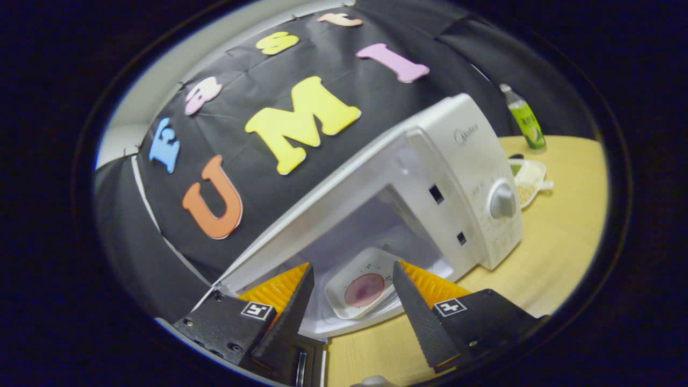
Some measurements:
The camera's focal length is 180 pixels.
The point at 297,299 lies at roughly 3.7 inches from the camera.
The point at 434,289 has a depth from the camera of 3.4 inches.
From the viewpoint of this photo, the point at 215,160 is 20.1 inches away.
